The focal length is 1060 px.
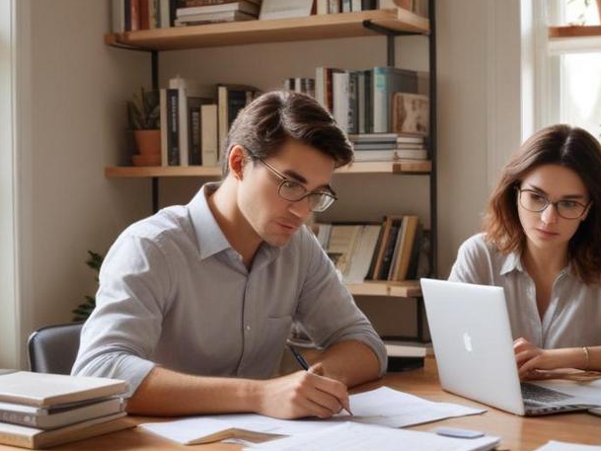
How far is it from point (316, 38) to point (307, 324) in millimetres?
1627

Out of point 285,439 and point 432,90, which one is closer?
point 285,439

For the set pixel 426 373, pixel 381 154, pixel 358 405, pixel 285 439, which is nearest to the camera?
pixel 285 439

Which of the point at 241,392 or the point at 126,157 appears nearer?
the point at 241,392

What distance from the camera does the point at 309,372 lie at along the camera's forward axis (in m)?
1.71

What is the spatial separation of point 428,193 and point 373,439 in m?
2.05

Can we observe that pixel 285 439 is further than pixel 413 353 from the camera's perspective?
No

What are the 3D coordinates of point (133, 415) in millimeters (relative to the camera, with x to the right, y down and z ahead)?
(-271, 310, 1774)

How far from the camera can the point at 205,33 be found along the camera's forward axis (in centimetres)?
350

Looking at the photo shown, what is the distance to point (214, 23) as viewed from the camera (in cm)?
355

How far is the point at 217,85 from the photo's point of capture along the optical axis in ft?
12.2

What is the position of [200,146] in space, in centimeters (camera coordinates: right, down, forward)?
(-33, -27, 361)

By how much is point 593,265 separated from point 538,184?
23 centimetres

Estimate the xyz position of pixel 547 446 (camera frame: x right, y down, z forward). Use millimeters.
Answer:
(343, 308, 1471)

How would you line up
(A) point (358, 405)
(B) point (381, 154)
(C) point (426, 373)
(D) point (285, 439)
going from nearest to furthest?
(D) point (285, 439)
(A) point (358, 405)
(C) point (426, 373)
(B) point (381, 154)

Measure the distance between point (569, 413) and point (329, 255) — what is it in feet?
5.91

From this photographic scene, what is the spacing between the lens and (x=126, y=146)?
3.81 m

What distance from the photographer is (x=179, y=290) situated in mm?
2039

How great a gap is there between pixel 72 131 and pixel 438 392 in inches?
78.3

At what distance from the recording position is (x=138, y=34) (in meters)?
3.61

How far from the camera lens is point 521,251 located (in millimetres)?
2515

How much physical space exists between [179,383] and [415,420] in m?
0.39

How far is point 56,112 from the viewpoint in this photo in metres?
3.49
